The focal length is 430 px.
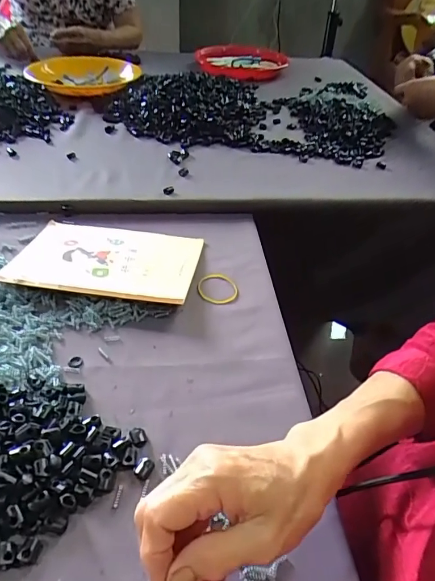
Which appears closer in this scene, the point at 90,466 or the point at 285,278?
the point at 90,466

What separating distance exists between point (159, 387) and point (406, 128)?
76.3cm

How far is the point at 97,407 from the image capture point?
1.228 ft

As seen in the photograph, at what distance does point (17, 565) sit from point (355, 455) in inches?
9.06

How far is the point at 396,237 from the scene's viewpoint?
0.683 metres

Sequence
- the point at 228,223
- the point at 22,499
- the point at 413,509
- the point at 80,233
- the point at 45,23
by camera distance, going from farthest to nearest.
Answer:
the point at 45,23 → the point at 228,223 → the point at 80,233 → the point at 413,509 → the point at 22,499

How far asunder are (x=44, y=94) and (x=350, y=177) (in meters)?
0.657

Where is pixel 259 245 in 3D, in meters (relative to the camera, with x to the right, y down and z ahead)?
(0.055, -0.059, 0.573)

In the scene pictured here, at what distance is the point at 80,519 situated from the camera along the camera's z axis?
306mm

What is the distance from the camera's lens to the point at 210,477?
228 millimetres

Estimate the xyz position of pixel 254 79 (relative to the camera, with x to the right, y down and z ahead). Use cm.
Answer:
(9.7, -54.7, 112.2)

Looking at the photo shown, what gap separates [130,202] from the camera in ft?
1.994

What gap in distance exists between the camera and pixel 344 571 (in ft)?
0.938

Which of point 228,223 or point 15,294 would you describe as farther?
point 228,223

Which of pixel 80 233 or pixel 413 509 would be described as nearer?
pixel 413 509

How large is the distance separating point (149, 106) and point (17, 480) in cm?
71.4

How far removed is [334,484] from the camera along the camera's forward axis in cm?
25.8

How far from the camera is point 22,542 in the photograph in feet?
0.959

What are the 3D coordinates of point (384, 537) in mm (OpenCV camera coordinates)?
(129, 191, 334)

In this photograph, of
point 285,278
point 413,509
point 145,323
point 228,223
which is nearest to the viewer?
point 413,509

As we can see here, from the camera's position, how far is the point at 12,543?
28.8 cm

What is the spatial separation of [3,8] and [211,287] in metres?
1.556

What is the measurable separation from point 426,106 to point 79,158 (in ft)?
2.234
